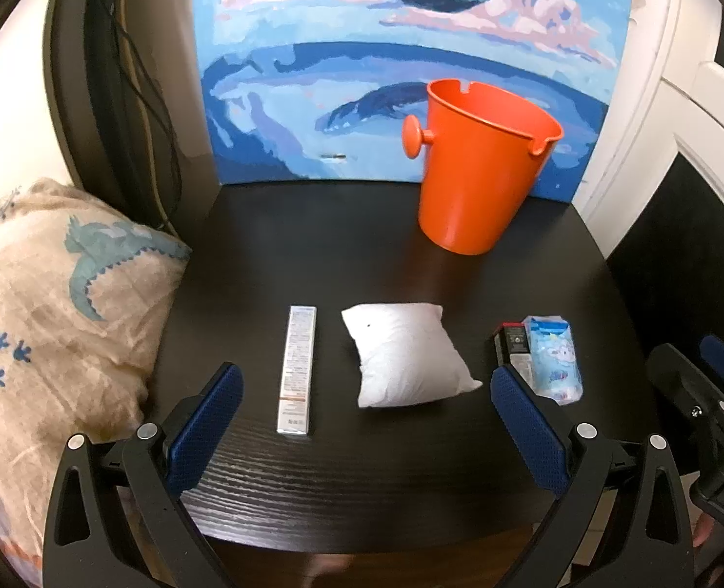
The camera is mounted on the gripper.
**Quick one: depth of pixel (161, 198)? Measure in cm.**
About 32.3 cm from the camera.

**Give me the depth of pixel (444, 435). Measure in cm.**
Close to 19.1 cm.

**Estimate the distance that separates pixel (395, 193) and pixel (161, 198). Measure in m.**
Around 0.310 m, point to point.

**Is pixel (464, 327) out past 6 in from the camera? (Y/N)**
Y

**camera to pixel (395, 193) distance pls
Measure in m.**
That's 0.333 m.

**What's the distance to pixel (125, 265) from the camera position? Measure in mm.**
211 mm.

